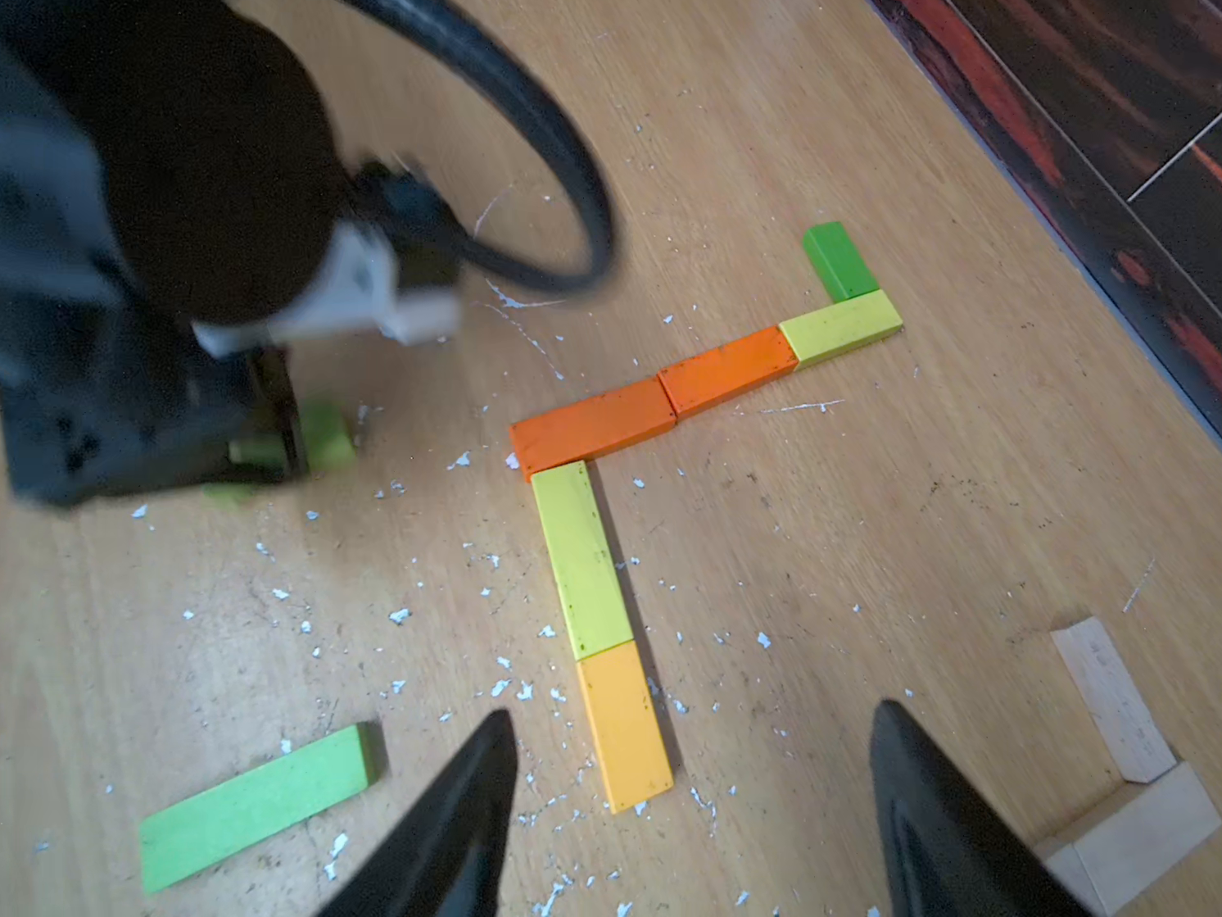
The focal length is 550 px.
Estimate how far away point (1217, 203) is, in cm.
39.7
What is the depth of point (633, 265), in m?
0.373
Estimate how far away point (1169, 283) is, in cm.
43.8
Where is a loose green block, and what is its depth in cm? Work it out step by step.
Pixel: (257, 801)
Endpoints: (245, 772), (274, 834)
Apparent span = sqrt((274 - 245)^2 + (834 - 772)^2) = 68 px
Real span: about 2.5 cm
Distance = focal length * real span / apparent span = 550 * 2.5 / 68 = 20.2 cm
